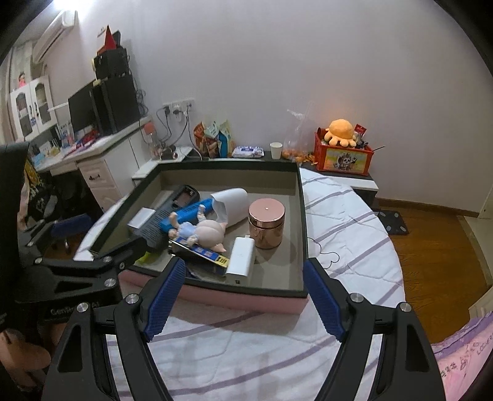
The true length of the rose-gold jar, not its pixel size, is 67 mm.
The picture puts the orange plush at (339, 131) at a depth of 867 mm.
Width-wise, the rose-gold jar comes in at 43 mm.
